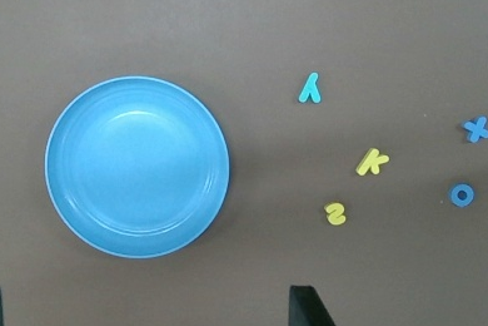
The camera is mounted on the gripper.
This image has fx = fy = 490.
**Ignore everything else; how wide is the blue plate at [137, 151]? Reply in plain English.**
Approximately 0.197 meters.

